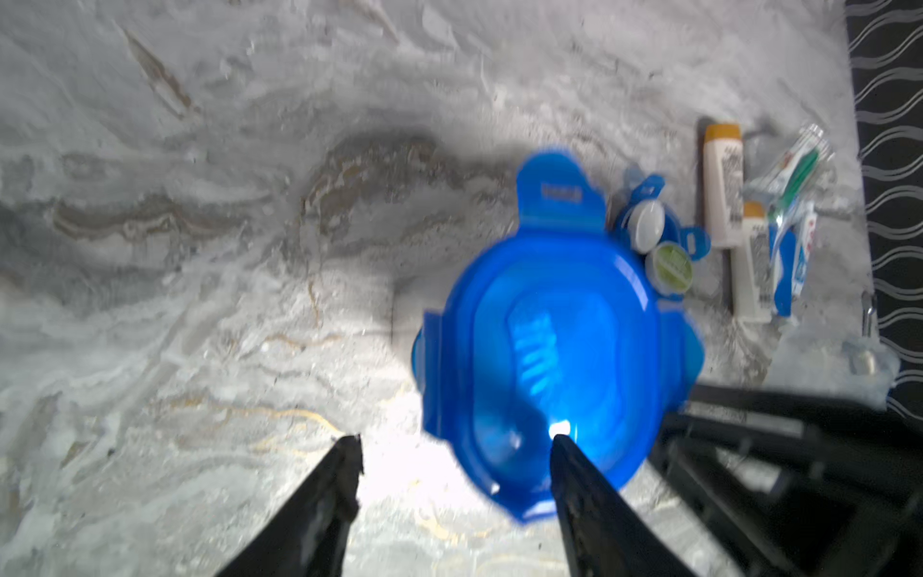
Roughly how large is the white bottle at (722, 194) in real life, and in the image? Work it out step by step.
True span ≈ 12.0 cm
Opposite edges: (722, 124), (723, 247)
Span in pixels = √((723 - 722)² + (247 - 124)²) = 123 px
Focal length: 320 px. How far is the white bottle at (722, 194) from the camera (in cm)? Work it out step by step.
Distance from the camera = focal length × true span / span in pixels = 320 × 12.0 / 123 = 31.2 cm
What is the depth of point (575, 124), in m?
0.29
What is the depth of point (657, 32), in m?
0.33
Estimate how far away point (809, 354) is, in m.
0.39
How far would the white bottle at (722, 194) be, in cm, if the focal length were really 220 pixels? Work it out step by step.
Distance from the camera = focal length × true span / span in pixels = 220 × 12.0 / 123 = 21.5 cm
